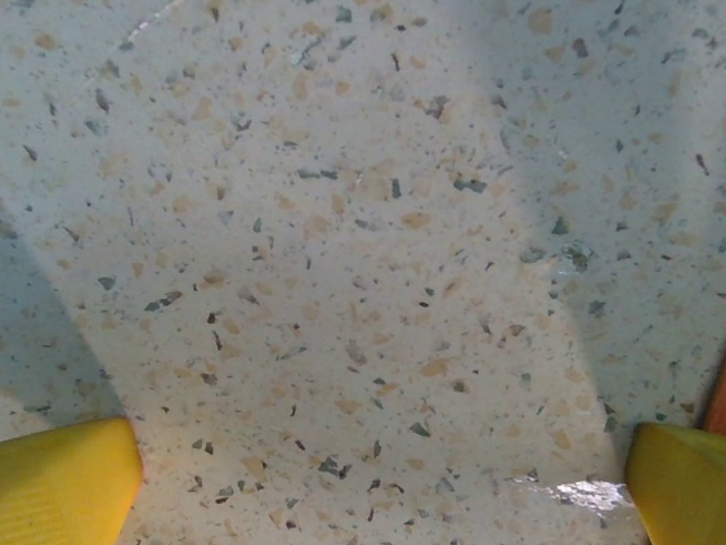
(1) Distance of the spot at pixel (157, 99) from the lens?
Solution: That's 0.079 meters.
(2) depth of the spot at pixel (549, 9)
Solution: Close to 0.073 meters.
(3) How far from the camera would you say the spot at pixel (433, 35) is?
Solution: 0.074 meters.
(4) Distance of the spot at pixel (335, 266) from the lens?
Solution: Maybe 0.084 meters.
